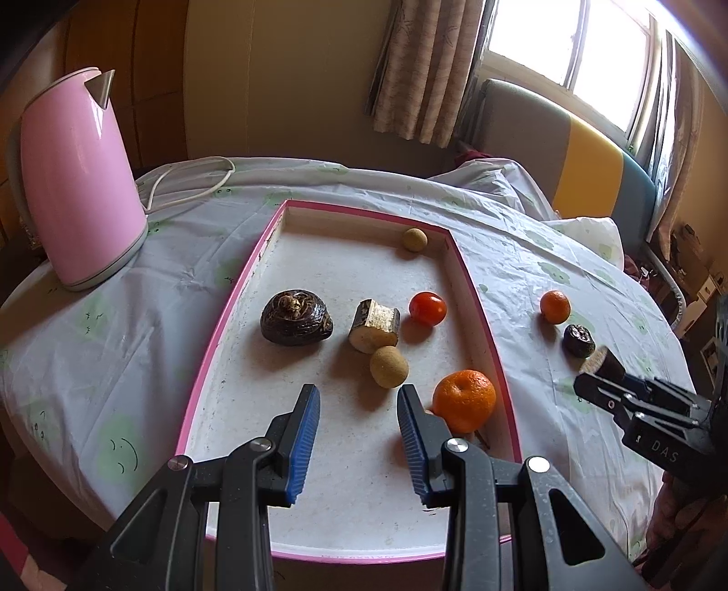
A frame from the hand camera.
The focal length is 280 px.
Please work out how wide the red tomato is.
0.030 m
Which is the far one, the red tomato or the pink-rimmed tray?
the red tomato
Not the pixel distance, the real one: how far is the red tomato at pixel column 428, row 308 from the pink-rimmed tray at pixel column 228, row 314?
0.145 m
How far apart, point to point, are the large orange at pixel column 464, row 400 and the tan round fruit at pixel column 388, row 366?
0.051 m
